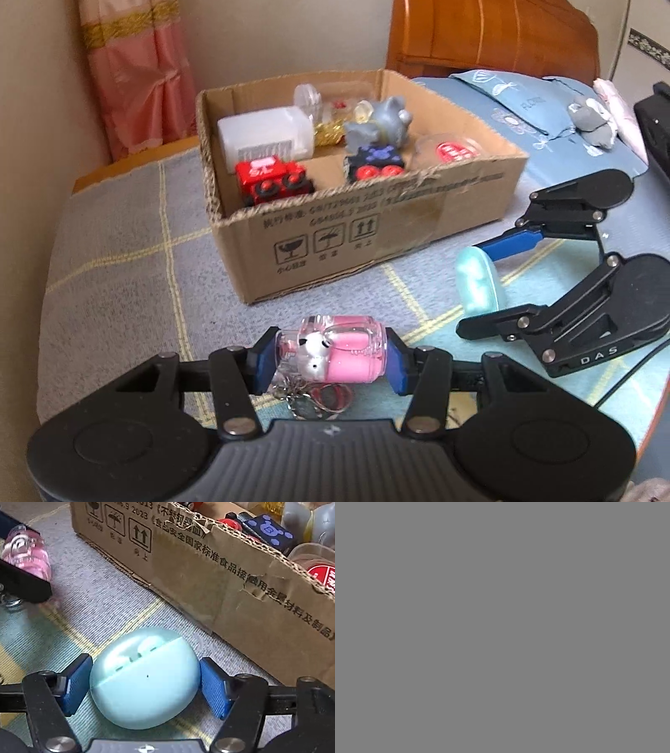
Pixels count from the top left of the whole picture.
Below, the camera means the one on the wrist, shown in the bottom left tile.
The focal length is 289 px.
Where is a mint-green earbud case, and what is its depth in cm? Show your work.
Position in the image: (144, 678)
Opposite edges: (97, 708), (192, 648)
Size in the image = √((192 − 97)² + (708 − 648)²) = 112 px
Real size ≈ 5.1 cm
Depth = focal length × real size ÷ size in the image = 289 × 5.1 ÷ 112 = 13.2 cm
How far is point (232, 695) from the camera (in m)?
0.09
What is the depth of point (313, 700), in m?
0.07
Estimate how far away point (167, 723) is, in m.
0.15
